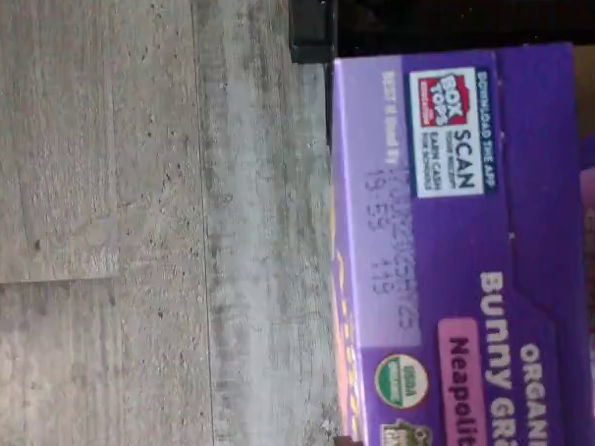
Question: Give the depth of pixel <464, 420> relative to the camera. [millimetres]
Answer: Approx. 112 mm

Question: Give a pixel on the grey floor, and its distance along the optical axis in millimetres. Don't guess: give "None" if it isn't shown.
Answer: <137, 224>, 394 mm

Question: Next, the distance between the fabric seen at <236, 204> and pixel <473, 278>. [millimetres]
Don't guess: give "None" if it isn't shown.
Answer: None

